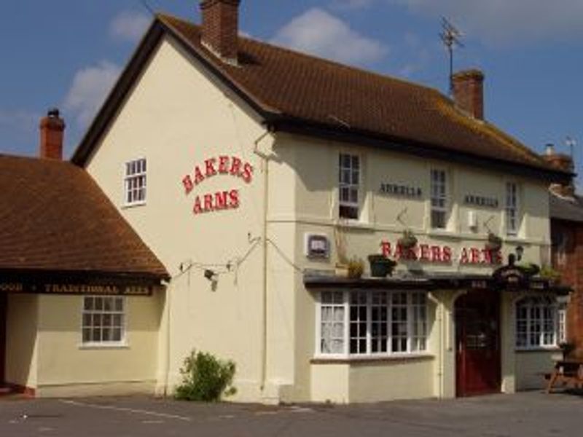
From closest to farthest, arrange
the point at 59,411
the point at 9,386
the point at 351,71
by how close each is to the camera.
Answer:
the point at 59,411 → the point at 9,386 → the point at 351,71

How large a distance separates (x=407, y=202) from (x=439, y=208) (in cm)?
129

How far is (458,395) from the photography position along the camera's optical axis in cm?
2200

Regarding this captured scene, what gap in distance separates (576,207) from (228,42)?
55.6 feet

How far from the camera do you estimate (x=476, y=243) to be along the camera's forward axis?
78.5ft

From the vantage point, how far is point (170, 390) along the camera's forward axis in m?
22.3

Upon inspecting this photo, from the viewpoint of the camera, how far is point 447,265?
22.9 metres

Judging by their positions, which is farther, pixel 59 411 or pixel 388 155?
pixel 388 155

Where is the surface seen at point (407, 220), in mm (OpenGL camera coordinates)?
(2674, -42, -22031)

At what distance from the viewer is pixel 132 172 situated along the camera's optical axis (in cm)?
2472

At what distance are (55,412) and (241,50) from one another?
10.1m

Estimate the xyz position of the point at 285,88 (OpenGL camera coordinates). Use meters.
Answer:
(-0.14, 3.02, -22.08)

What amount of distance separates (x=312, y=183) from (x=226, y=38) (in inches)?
174

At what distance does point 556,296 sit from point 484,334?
118 inches

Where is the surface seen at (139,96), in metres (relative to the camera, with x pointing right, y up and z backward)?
(-3.91, 3.14, -24.50)

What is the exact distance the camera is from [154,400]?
21078 mm

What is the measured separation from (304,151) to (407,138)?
285 centimetres

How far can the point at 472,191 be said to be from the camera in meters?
24.0

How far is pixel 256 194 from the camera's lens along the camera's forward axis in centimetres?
2033

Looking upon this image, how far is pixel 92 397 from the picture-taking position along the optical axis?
21484 millimetres

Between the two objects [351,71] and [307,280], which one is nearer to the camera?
[307,280]

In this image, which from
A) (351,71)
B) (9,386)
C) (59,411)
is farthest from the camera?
(351,71)

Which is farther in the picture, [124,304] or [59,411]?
[124,304]
